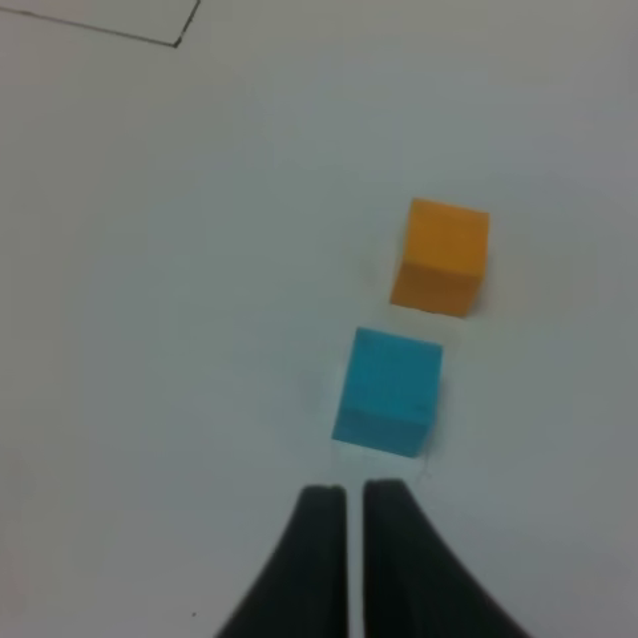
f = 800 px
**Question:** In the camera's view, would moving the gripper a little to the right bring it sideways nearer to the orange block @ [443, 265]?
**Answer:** Yes

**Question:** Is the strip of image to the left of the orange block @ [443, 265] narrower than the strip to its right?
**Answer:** No

